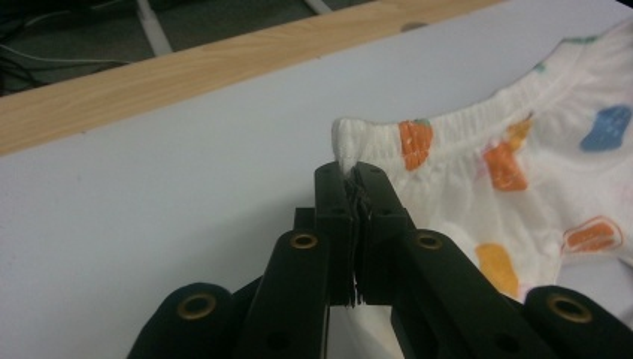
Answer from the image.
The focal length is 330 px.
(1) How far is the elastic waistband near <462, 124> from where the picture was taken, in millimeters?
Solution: 179 mm
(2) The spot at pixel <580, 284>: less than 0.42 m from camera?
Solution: Yep
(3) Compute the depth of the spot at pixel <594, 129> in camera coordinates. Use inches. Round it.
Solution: 7 in
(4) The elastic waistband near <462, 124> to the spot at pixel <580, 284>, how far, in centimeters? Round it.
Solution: 11 cm
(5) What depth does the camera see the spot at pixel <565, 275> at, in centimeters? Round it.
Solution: 19 cm
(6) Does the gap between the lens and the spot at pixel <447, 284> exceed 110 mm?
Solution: Nope
